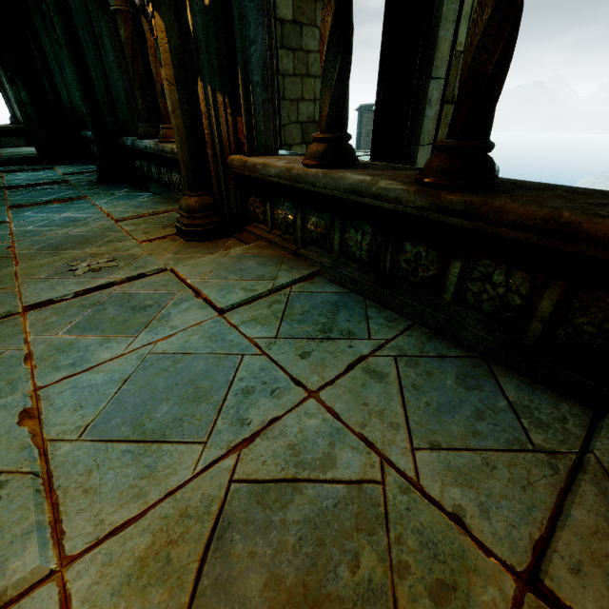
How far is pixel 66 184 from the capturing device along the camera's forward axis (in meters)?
6.04

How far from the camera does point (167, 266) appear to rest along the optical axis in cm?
274

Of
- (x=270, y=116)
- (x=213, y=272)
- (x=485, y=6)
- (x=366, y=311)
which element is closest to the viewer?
(x=485, y=6)

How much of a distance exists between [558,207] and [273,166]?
6.26ft

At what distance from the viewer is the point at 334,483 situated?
1.10 m

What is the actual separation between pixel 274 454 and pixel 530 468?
38.2 inches

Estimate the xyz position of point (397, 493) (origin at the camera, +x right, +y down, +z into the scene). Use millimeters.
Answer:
(327, 666, 1073)

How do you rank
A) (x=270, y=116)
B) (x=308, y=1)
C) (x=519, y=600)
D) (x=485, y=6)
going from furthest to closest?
(x=308, y=1)
(x=270, y=116)
(x=485, y=6)
(x=519, y=600)

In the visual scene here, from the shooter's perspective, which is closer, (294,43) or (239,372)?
(239,372)

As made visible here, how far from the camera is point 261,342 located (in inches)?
70.4

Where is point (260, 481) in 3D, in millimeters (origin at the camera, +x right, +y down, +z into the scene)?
(-162, 645, 1113)

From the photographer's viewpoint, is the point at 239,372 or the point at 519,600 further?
the point at 239,372

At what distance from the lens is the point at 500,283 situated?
157 cm

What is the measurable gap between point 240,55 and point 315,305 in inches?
83.0

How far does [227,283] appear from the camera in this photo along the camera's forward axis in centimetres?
233

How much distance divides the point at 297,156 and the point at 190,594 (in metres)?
2.93

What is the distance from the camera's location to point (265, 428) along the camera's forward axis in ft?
4.26

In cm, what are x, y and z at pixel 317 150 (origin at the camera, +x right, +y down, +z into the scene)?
(9, -109, 216)

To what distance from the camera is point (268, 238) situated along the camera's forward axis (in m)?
3.00

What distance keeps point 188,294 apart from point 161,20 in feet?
7.31

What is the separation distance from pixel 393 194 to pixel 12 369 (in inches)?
89.2

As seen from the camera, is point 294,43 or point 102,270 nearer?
point 102,270

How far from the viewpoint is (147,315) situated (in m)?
2.03
